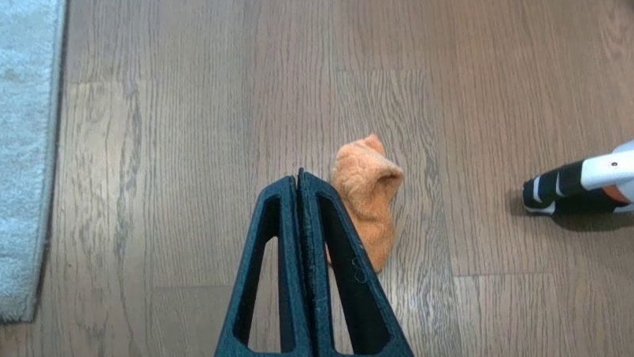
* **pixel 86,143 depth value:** 66.2 cm.
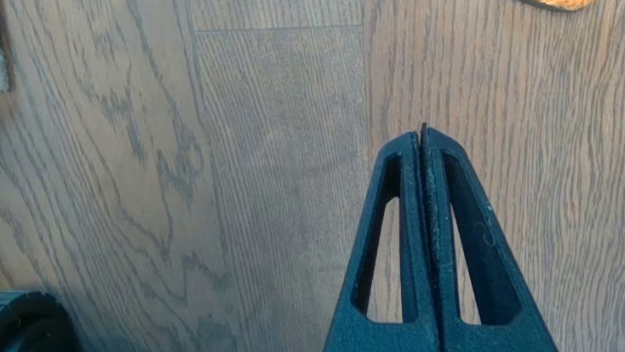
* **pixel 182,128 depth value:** 44.5 cm.
